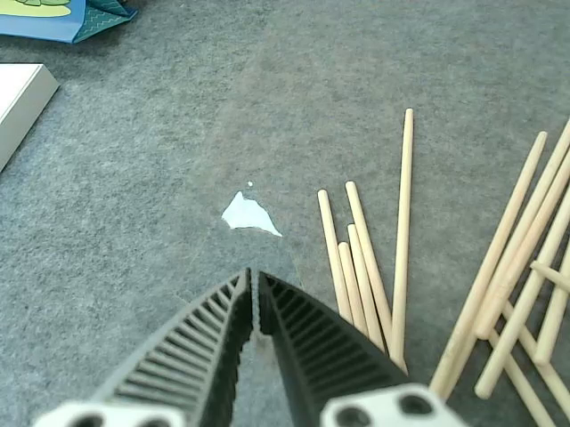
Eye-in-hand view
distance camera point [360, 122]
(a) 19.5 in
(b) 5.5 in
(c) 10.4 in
c
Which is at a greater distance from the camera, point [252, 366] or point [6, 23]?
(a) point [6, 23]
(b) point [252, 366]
a
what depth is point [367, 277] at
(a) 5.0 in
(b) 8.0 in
b
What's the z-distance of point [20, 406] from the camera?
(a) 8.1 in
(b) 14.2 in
a
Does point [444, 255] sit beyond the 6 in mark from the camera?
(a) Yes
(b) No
a
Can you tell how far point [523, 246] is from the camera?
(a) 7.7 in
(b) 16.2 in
a
